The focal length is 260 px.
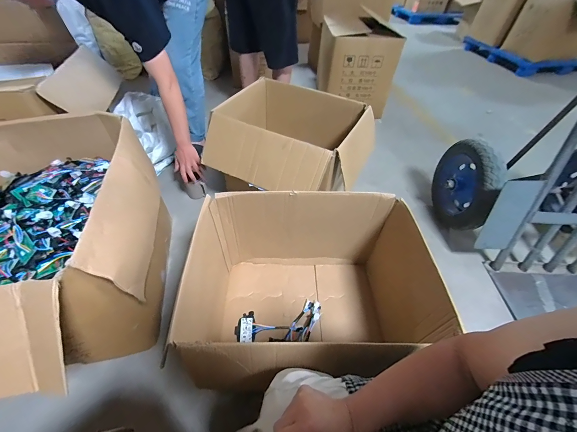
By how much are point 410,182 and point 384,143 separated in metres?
0.54

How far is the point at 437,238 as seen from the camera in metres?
1.18

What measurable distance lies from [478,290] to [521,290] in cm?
15.6

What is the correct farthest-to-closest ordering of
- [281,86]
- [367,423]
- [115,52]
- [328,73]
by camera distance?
[115,52] > [328,73] > [281,86] > [367,423]

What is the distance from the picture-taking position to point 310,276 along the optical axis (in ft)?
3.35

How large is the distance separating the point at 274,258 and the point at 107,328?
0.58 metres

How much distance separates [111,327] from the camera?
0.69 metres

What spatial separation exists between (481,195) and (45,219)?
4.633ft

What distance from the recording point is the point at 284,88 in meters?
1.19

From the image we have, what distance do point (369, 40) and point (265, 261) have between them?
1369 mm

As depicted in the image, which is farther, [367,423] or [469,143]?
[469,143]

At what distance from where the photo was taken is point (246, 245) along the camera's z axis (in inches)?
39.15

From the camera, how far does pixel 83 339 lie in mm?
640

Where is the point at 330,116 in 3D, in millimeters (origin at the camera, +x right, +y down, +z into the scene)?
(190, -444, 1161)

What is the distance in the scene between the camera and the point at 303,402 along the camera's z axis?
1.136 feet

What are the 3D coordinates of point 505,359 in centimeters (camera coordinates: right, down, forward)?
(22.8, 15.0, 27.2)

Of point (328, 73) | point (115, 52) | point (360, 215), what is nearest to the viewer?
point (360, 215)

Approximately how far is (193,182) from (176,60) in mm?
540

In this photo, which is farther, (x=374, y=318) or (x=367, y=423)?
(x=374, y=318)

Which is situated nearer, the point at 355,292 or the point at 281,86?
the point at 355,292

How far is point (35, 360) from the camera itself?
48.7 cm

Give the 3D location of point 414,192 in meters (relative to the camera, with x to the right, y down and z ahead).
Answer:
(0.686, -0.126, 1.411)

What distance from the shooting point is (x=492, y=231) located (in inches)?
40.09
